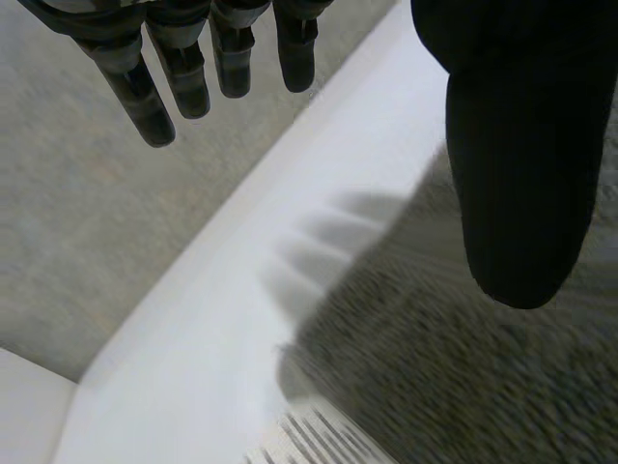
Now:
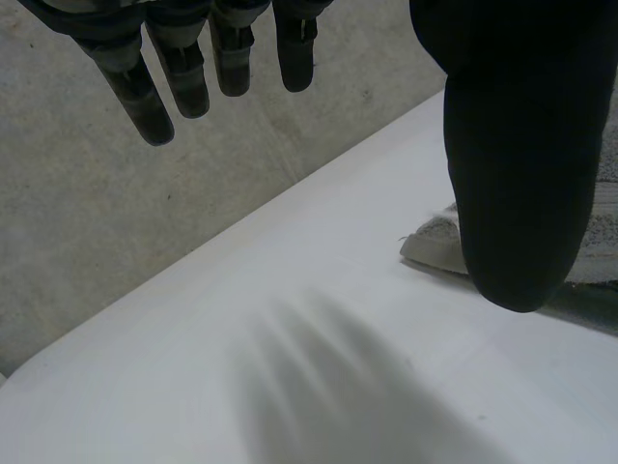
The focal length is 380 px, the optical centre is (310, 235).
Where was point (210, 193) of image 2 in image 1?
[230, 124]
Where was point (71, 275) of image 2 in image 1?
[107, 259]
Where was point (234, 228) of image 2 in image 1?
[270, 157]
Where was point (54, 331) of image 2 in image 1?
[109, 323]
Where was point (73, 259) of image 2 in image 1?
[102, 240]
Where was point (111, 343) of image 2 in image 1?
[172, 318]
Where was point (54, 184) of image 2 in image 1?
[50, 157]
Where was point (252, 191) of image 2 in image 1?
[278, 109]
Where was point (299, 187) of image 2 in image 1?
[332, 86]
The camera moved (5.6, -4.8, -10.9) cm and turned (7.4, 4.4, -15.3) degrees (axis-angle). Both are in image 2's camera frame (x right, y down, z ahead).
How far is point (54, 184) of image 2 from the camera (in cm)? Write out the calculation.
Match in image 1: (50, 157)
Lens distortion: small
Corrected for the turn = (50, 157) rotated by (-7.4, -4.4, 15.3) degrees = (39, 133)
Disparity in y = 133 - 184 = -51 px
Pixels from centre = 133 - 235 = -102 px
Depth = (focal length * move down - pixels from centre * move ahead) / disparity = (380 * (-4.8) - (-102) * (-10.9)) / (-51) = (-1824 - 1111.8) / (-51) = -2935.8 / (-51) = 57.6 cm
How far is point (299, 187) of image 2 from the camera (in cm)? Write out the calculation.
Match in image 1: (332, 86)
Lens distortion: small
Corrected for the turn = (332, 86) rotated by (-7.4, -4.4, 15.3) degrees = (333, 147)
Disparity in y = 147 - 187 = -40 px
Pixels from centre = 147 - 235 = -88 px
Depth = (focal length * move down - pixels from centre * move ahead) / disparity = (380 * (-4.8) - (-88) * (-10.9)) / (-40) = (-1824 - 959.2) / (-40) = -2783.2 / (-40) = 69.6 cm
